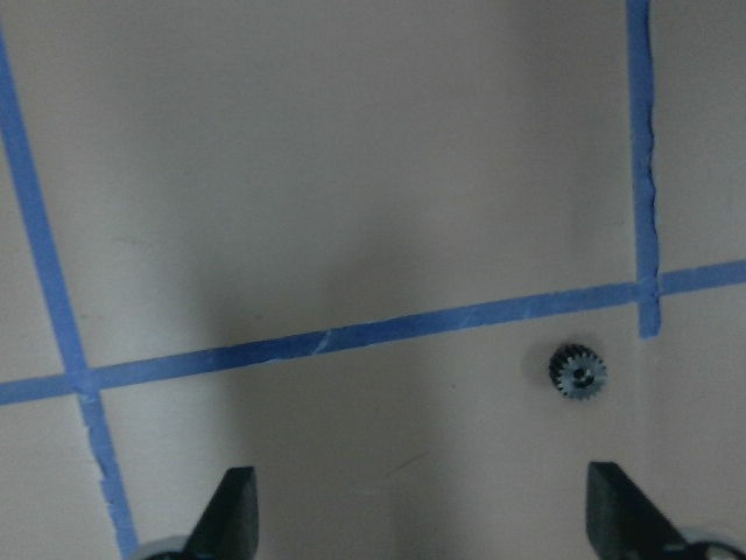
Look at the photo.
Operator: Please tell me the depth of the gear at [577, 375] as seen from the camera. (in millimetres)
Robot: approximately 231 mm
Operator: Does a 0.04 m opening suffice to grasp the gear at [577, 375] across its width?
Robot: yes
